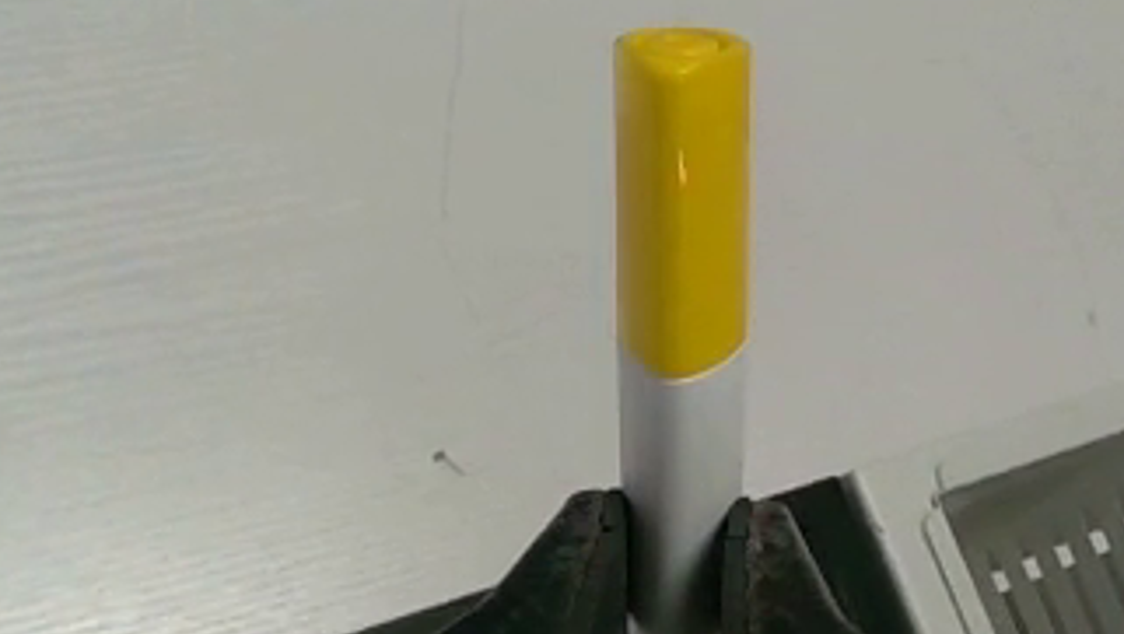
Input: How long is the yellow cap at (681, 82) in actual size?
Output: 3.1 centimeters
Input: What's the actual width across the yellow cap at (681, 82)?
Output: 1.2 centimeters
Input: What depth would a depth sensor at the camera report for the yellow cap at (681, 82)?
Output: 11.8 centimeters
